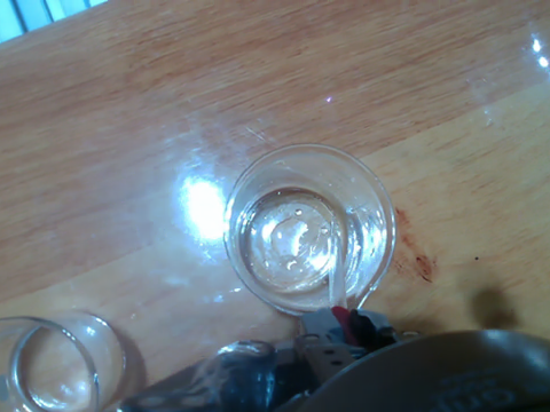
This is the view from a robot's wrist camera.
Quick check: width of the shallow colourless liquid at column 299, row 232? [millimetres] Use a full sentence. A gripper closing on the shallow colourless liquid at column 299, row 232 needs an opening of about 79 mm.
